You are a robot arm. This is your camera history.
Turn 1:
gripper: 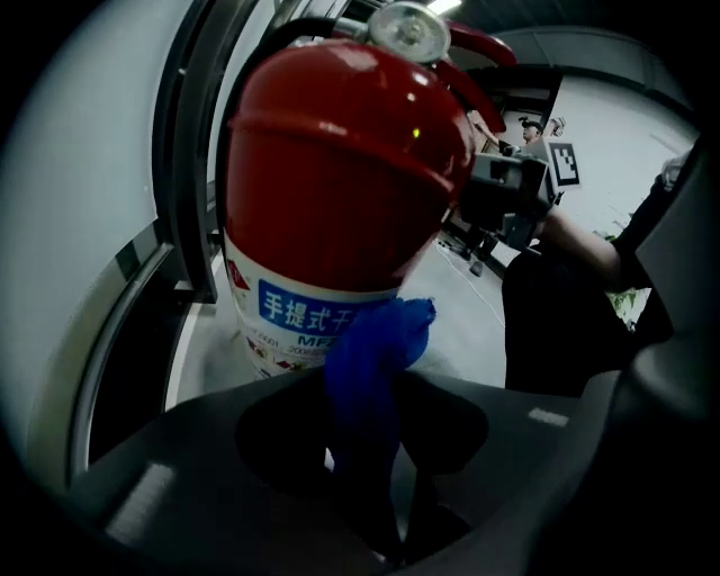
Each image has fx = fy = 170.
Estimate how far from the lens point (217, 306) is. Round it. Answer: 33 centimetres
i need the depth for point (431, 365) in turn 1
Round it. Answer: 45 centimetres
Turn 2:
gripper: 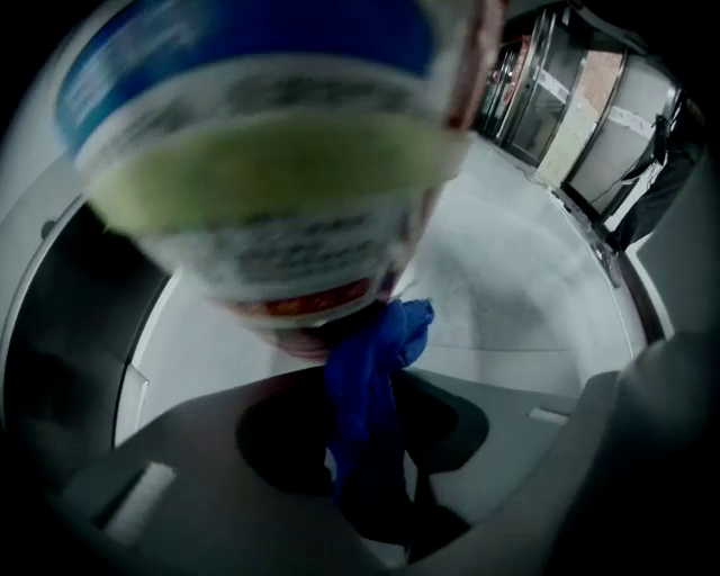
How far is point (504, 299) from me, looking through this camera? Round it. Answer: 23 centimetres
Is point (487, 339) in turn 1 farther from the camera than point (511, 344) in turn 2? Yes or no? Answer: yes
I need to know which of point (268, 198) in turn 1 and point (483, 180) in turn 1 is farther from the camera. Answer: point (483, 180) in turn 1
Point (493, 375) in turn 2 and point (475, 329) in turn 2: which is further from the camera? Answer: point (475, 329) in turn 2
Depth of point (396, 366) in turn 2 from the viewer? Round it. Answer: 9 centimetres
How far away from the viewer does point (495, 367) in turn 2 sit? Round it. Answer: 17 centimetres
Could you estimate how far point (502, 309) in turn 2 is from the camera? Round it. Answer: 22 centimetres
